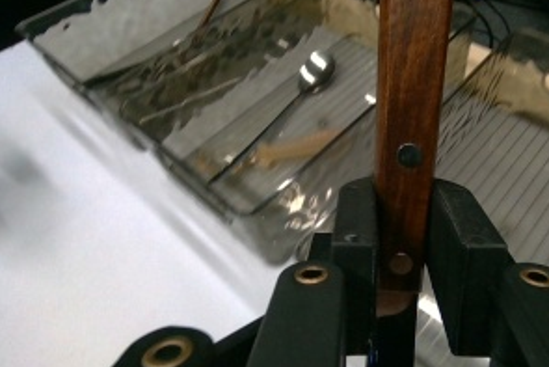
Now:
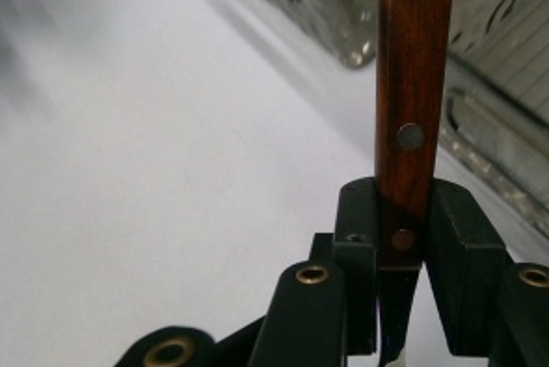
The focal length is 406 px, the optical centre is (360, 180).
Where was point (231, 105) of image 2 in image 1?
[173, 300]
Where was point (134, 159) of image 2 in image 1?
[80, 357]
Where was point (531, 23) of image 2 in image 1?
hidden
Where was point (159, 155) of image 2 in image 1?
[105, 351]
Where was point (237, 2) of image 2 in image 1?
[179, 209]
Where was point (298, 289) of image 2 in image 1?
on the gripper
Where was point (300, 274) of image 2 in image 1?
on the gripper
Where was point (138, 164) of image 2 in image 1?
[84, 362]
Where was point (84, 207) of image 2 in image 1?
out of view
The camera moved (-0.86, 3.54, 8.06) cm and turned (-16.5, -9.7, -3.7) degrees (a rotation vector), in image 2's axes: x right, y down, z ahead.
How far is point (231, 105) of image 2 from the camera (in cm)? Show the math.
In image 1: (173, 300)
Lens distortion: small
Without the rotation = (173, 300) rotated by (16.5, 9.7, 3.7) degrees = (253, 167)
Disparity in y = 167 - 105 = 62 px
Pixels from centre = 167 - 180 = -13 px
Depth = (focal length * move down - pixels from centre * move ahead) / disparity = (406 * 3.54 - (-13) * 8.06) / 62 = (1437.24 - (-104.78)) / 62 = 1542.02 / 62 = 24.9 cm
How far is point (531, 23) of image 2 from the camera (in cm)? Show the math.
In image 1: hidden, so can't triangulate
Depth: about 21.8 cm
